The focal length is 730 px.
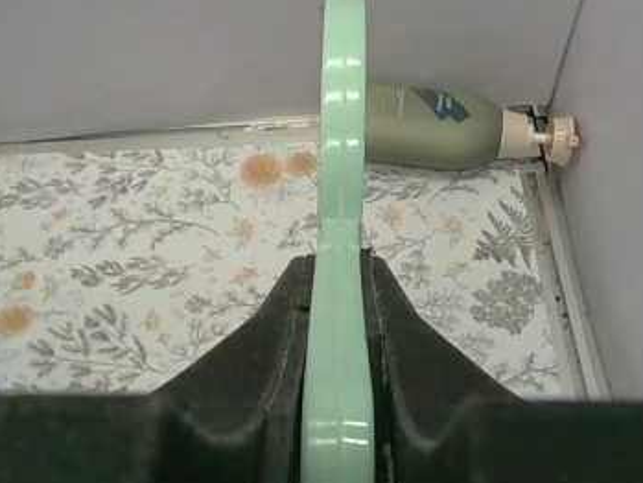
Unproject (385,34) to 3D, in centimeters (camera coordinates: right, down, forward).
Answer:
(5.9, -18.9, 64.6)

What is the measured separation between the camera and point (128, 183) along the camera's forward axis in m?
0.707

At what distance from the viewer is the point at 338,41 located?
0.158 m

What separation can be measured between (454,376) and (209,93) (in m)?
0.650

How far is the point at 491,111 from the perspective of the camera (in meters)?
0.664

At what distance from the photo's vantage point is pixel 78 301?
647mm

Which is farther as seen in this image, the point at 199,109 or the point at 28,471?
the point at 199,109

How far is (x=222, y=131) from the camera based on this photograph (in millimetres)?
736

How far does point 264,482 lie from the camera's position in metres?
0.064

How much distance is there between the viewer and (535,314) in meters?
0.626

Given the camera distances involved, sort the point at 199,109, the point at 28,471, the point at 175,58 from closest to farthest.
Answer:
the point at 28,471 < the point at 175,58 < the point at 199,109

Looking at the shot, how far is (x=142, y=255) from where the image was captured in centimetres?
66.7

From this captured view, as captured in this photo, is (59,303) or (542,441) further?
(59,303)

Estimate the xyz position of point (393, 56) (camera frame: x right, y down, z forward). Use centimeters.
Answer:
(6.8, -17.5, 67.1)

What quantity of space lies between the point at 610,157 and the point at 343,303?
535 millimetres

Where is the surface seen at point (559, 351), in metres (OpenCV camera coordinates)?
(0.201, 0.092, 0.612)

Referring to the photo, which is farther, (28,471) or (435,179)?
(435,179)

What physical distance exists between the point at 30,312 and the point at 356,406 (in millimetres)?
610

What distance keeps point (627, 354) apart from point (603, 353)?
1.90 inches

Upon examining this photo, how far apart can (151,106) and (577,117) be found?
1.346ft

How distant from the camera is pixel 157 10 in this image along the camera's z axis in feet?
2.014

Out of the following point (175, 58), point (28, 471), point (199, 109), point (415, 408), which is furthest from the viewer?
point (199, 109)

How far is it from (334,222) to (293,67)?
0.559 m
